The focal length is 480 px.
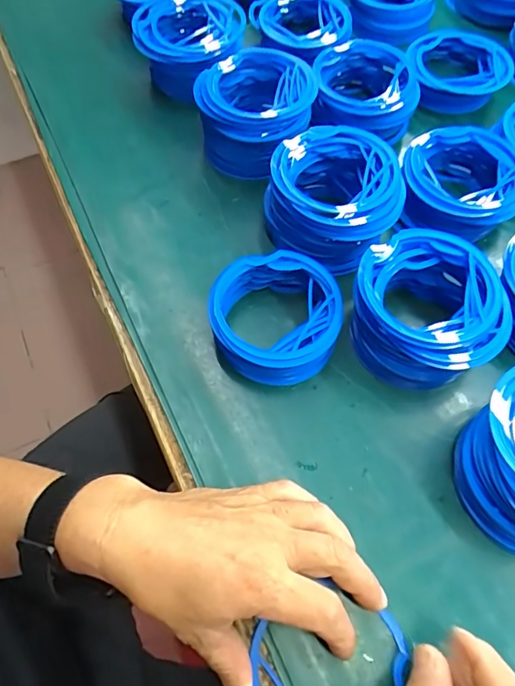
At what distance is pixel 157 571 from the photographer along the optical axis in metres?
0.252

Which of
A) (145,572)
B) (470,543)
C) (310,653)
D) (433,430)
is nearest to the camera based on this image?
(145,572)

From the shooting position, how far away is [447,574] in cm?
31.3

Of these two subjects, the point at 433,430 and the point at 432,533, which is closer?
the point at 432,533

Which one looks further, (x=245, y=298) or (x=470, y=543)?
(x=245, y=298)

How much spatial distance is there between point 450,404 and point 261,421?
14.5 centimetres

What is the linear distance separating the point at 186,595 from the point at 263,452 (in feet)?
0.384

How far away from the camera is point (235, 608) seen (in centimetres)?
25.0

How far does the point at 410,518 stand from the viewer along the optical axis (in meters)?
0.329

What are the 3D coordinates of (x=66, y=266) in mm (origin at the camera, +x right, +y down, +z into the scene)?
(-523, -210, 1306)

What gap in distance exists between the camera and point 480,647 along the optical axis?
0.824ft

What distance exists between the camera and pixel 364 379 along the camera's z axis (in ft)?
1.256

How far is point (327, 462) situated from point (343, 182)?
0.259m

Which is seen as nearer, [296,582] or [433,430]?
[296,582]

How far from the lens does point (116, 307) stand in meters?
0.398

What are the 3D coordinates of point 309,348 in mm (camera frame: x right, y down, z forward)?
(37, 4, 347)

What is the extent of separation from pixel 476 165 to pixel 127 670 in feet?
1.940

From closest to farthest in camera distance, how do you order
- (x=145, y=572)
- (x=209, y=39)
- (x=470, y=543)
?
(x=145, y=572), (x=470, y=543), (x=209, y=39)

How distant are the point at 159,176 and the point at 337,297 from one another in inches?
8.79

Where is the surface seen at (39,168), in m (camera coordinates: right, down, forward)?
(-0.644, -0.515, 1.411)

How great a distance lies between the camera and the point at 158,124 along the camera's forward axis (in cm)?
50.7

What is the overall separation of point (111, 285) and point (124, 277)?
0.043 feet

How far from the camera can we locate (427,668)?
0.261 metres
